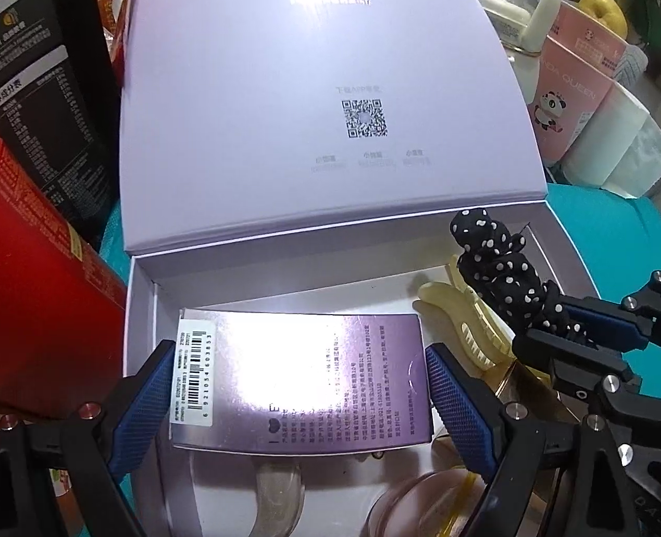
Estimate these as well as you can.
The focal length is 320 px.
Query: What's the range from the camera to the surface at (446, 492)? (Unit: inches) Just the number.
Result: 3.8
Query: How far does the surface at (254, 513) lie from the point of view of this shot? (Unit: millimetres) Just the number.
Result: 115
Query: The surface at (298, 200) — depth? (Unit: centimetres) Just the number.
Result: 12.6
